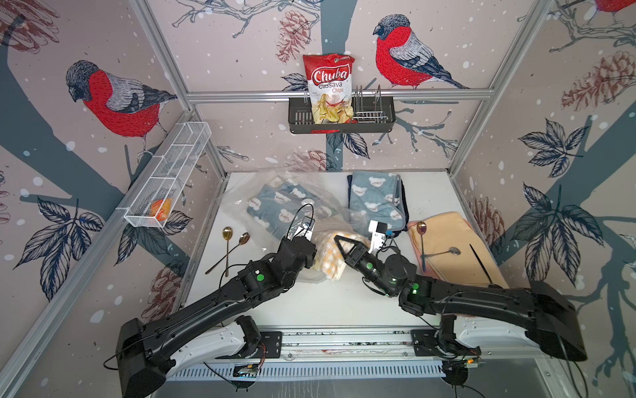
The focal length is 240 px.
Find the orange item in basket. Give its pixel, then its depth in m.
(161, 208), 0.676 m
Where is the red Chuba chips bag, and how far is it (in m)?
(329, 75), 0.831 m
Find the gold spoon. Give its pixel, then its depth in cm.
(227, 232), 99.5 cm
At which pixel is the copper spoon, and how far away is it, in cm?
(244, 237), 98.1 cm
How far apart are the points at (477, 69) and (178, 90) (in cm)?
113.3
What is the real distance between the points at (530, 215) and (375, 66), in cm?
74.9
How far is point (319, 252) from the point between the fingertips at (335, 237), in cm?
6.2
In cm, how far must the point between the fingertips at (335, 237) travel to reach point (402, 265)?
21.0
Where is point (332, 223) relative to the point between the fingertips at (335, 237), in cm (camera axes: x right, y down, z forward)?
-0.2, -0.6, 26.1
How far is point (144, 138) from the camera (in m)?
0.77
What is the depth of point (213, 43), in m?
0.83
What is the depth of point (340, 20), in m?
0.79
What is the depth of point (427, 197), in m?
1.13
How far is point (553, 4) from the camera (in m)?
0.71
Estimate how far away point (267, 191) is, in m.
1.07
